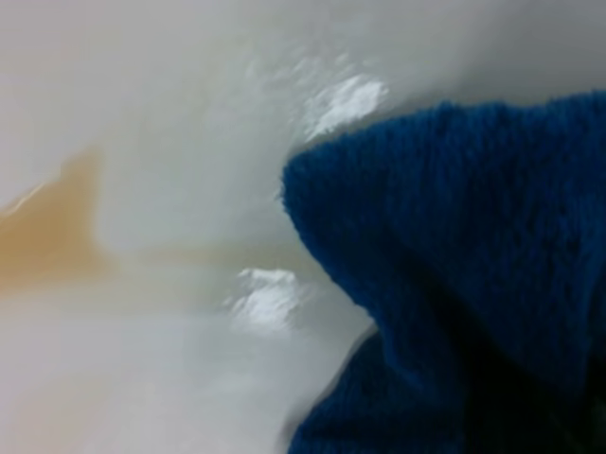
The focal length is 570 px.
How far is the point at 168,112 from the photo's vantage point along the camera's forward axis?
4.68 inches

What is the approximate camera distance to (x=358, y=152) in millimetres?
115

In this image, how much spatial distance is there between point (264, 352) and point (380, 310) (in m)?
0.03

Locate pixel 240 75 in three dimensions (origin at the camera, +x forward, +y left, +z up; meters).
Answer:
(0.116, 0.011, 0.032)

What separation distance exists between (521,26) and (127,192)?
0.283 feet

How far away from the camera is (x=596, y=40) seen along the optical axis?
0.11 m

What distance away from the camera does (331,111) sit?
11.8cm

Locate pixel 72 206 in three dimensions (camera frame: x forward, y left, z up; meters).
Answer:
(0.126, 0.049, 0.006)

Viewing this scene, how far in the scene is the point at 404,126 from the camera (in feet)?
0.37

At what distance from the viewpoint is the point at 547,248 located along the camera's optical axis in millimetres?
109

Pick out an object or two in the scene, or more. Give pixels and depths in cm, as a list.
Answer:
- stain (47, 227): 12.8 cm
- rag (454, 266): 11.4 cm

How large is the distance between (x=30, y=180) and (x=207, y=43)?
0.160 feet

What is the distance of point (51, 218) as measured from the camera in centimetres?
12.7

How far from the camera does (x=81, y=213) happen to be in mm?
127
